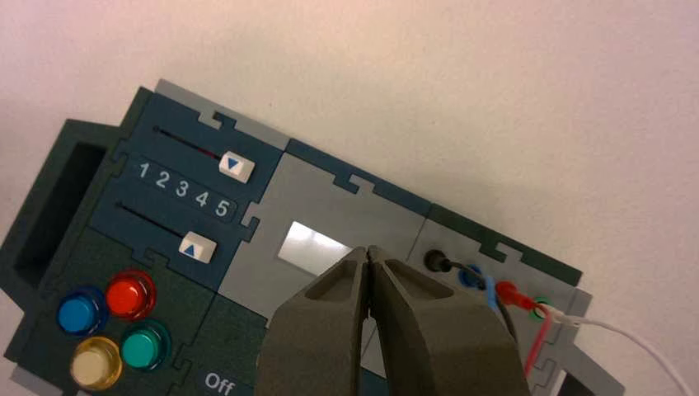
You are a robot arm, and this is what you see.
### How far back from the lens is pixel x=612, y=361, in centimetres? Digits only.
27.5

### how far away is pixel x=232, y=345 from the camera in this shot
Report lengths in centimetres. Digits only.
21.4

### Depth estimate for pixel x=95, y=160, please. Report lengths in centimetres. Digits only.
24.3

